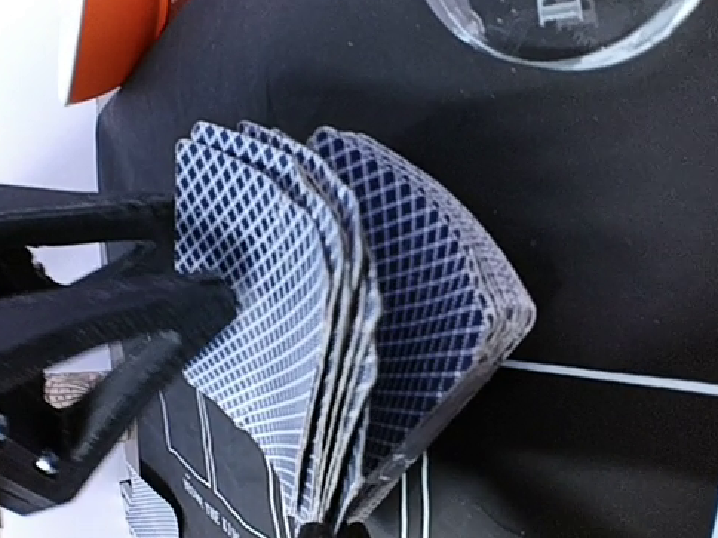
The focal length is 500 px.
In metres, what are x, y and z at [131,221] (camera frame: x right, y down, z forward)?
(-0.057, -0.012, 0.117)

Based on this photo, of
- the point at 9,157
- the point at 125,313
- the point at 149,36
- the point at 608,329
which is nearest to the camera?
the point at 608,329

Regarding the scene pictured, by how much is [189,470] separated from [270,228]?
228mm

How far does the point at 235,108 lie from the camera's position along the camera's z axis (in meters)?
0.172

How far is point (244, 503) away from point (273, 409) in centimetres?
12.3

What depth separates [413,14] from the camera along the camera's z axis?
0.100 m

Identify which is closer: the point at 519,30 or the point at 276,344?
the point at 519,30

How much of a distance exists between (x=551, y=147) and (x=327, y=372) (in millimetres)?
54

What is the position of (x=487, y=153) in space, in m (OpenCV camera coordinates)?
(0.024, -0.022, 0.091)

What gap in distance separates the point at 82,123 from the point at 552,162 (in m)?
0.575

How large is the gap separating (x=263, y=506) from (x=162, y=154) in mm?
173

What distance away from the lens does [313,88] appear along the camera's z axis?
0.134 metres

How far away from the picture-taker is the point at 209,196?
0.109 meters

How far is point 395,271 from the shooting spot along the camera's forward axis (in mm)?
90

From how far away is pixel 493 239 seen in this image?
0.296ft

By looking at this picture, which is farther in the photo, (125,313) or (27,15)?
(27,15)

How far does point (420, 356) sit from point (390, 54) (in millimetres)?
68

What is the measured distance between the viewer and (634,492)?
0.070 m

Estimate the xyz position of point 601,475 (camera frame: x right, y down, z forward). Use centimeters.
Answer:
(4.2, 3.5, 7.5)

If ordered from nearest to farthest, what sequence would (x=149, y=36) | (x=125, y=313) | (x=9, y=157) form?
(x=125, y=313)
(x=149, y=36)
(x=9, y=157)

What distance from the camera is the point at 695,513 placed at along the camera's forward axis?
0.199ft

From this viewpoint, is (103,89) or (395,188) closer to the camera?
(395,188)

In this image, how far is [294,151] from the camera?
97 millimetres
